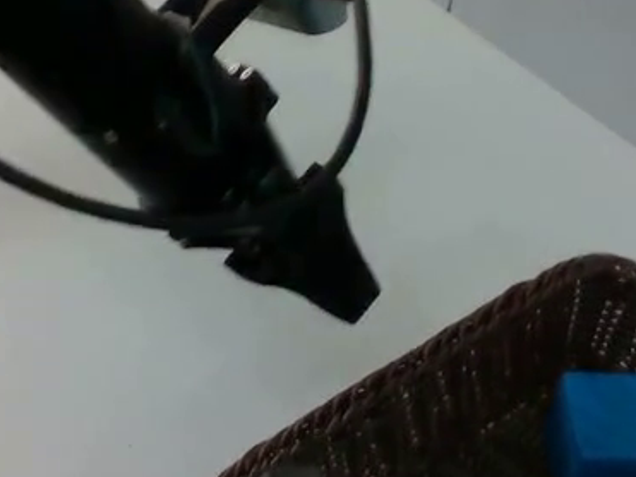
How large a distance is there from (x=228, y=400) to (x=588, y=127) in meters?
0.348

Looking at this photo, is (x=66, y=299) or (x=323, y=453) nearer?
(x=323, y=453)

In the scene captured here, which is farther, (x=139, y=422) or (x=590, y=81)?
(x=590, y=81)

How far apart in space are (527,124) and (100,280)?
1.085ft

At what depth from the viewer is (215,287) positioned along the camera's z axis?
654 mm

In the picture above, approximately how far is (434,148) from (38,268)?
0.288 metres

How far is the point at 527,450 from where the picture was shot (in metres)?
0.577

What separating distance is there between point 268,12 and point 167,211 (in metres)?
0.108

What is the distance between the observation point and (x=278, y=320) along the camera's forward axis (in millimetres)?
641

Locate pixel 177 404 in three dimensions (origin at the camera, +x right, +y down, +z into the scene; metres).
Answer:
(-0.081, 0.095, 0.596)

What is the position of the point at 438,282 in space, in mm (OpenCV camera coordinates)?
(76, 28, 668)

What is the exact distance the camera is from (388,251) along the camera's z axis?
2.239ft

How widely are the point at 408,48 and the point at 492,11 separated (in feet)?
0.225

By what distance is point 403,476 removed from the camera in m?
0.557

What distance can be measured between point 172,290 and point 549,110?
1.046 feet

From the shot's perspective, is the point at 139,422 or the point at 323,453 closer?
the point at 323,453

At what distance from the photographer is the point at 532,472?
568 mm

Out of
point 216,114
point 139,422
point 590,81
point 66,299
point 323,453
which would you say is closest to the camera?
point 216,114

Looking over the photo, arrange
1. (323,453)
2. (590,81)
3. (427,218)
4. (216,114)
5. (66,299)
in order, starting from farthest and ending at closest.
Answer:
(590,81) → (427,218) → (66,299) → (323,453) → (216,114)

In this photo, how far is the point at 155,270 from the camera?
66.0cm

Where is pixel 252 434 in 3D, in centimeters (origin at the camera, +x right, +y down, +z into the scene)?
(-3.7, 11.1, 58.6)

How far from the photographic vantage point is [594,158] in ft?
2.465

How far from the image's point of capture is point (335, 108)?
771mm
